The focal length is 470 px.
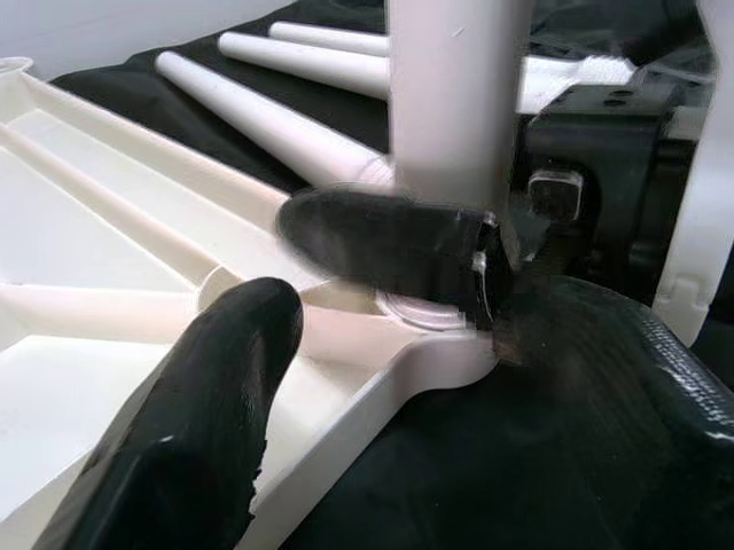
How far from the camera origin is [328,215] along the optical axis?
114 millimetres

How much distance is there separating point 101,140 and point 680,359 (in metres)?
0.343

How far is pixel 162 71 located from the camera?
18.03 inches

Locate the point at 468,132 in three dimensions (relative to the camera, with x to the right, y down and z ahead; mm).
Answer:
(23, -34, 112)

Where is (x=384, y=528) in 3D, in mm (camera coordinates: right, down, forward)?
(3, 78, 142)

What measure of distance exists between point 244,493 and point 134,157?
26.9 centimetres

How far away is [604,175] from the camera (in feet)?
0.339

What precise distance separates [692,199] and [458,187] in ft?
0.164

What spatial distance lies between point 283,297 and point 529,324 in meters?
0.047

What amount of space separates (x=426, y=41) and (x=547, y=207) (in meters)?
0.049

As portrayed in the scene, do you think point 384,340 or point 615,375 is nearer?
point 615,375

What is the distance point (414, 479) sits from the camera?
0.508ft

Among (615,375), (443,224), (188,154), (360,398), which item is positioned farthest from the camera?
(188,154)

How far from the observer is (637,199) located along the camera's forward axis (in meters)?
0.101

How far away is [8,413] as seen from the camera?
0.558 feet

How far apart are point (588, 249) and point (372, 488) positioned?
0.325 ft

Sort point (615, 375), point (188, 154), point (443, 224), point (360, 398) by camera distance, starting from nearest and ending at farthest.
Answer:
point (615, 375) → point (443, 224) → point (360, 398) → point (188, 154)

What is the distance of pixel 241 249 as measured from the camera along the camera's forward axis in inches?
8.18

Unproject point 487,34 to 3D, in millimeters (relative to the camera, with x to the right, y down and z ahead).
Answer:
(25, -52, 102)

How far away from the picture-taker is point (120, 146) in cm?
29.0

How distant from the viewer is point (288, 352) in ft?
0.304

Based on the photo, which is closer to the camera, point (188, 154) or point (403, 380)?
point (403, 380)
